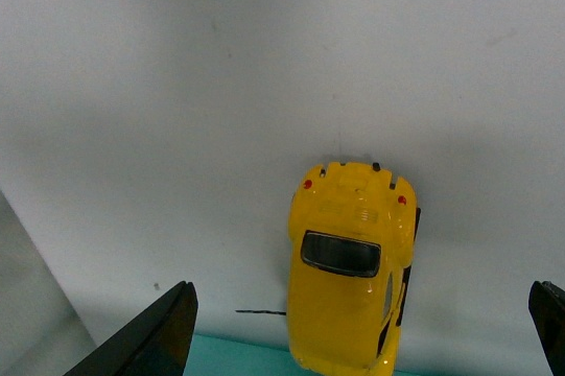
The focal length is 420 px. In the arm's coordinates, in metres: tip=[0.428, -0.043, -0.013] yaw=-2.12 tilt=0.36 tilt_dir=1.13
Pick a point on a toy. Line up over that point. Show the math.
Toy: at (353, 216)
Where the gripper would land: (390, 202)
Offset right in the picture ~ -0.010 m
Offset up in the picture ~ -0.005 m
Picture right, in the arm's axes = (cos(yaw), sin(yaw)) = (cos(-2.12), sin(-2.12)) = (-0.522, -0.853)
Picture up, in the arm's axes = (-sin(yaw), cos(yaw)) = (0.853, -0.522)
Move = offset right * picture right + offset up * picture up = -0.010 * (-0.522, -0.853) + (-0.005) * (0.853, -0.522) = (0.001, 0.011) m
Target = tip + move = (0.428, -0.043) + (0.001, 0.011) = (0.429, -0.032) m
Distance to move = sqrt(0.001**2 + 0.011**2) = 0.011 m
Lined up before the move (within 0.02 m)? 0.011 < 0.02, so yes
